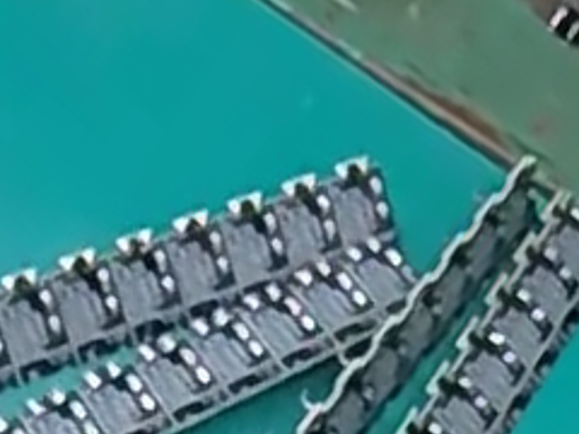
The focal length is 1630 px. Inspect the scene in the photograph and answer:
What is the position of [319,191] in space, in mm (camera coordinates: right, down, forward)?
(6, -5, 308)

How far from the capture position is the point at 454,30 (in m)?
0.344

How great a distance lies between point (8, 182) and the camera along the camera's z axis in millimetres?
324

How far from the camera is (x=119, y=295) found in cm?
29.8

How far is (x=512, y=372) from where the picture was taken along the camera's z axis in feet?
0.966

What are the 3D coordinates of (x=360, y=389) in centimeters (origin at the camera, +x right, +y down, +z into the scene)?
(1.3, 3.0, 28.6)

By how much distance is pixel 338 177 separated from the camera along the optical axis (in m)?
0.309

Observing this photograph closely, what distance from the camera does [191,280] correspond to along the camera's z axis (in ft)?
0.989

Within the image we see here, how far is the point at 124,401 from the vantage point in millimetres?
284

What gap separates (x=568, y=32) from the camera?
345 millimetres

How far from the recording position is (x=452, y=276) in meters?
0.301

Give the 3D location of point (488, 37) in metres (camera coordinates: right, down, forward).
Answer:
(0.042, -0.038, 0.343)

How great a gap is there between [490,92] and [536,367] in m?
0.065
